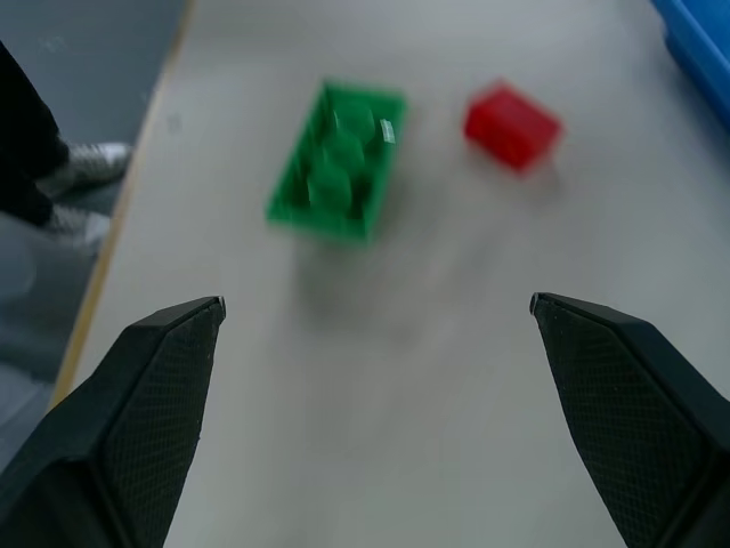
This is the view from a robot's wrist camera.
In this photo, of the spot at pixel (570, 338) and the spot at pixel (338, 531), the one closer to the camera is the spot at pixel (570, 338).
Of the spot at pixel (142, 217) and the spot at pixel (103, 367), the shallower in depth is the spot at pixel (103, 367).
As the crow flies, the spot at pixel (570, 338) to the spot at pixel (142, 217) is 15cm.
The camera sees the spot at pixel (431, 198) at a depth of 17cm.
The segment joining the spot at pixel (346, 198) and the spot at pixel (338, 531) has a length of 10cm.
